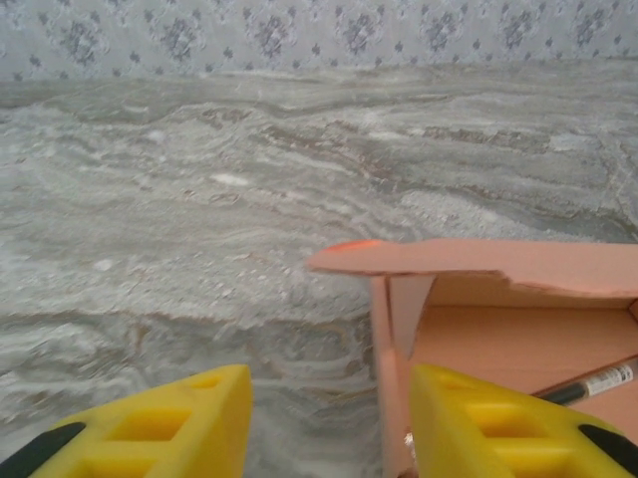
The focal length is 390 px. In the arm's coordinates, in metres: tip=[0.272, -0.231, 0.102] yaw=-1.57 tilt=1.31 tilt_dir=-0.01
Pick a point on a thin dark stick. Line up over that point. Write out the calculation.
Thin dark stick: at (588, 383)
Spot straight below the gripper: below the image
Offset right in the image ≈ 0.129 m
Offset up in the image ≈ 0.050 m
Image right, in the arm's axes = (cos(yaw), sin(yaw)) = (cos(-1.57), sin(-1.57)) = (0.001, -1.000)
Image up, in the arm's axes = (-sin(yaw), cos(yaw)) = (1.000, 0.001)
Move = offset right × image right + offset up × image up = 0.129 × (0.001, -1.000) + 0.050 × (1.000, 0.001) = (0.050, -0.129) m
New position = tip + move = (0.272, -0.231) + (0.050, -0.129) = (0.322, -0.360) m
Distance to move = √(0.050² + (-0.129)²) = 0.138 m
Already lined up (within 0.02 m)? 0.138 ≥ 0.02, so no
